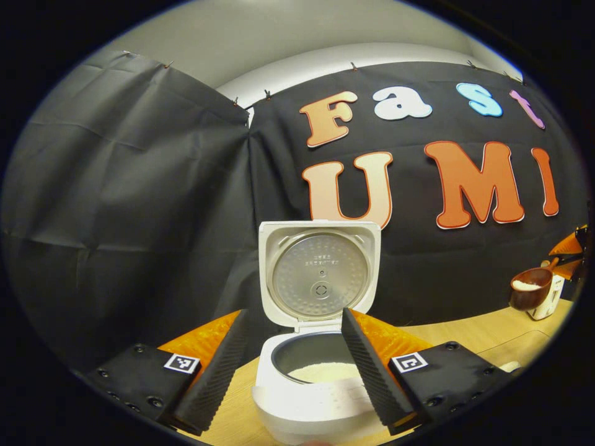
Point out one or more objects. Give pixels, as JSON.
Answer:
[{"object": "inner pot", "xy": [325, 370]}, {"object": "rice cooker", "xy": [312, 396]}]

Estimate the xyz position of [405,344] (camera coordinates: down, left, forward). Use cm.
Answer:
(7.7, -6.2, 8.0)

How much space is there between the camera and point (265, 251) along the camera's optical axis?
366 mm

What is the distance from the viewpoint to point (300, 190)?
2.724ft

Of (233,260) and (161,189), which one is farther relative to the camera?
(233,260)

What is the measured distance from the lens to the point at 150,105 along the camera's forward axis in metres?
0.510

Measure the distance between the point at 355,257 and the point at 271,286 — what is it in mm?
184

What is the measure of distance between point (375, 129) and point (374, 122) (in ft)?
0.130

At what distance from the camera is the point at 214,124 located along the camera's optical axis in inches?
33.04

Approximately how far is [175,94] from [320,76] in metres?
0.818

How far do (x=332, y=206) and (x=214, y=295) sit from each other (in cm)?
58.6

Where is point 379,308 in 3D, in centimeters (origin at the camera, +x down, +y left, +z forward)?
(35.8, -30.5, 63.0)

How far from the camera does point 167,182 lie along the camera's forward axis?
0.578 metres

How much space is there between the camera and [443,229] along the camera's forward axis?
0.517 metres

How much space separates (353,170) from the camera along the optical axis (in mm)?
687

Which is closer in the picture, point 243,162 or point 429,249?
point 429,249

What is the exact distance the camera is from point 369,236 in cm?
38.8

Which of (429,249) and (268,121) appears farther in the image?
(268,121)
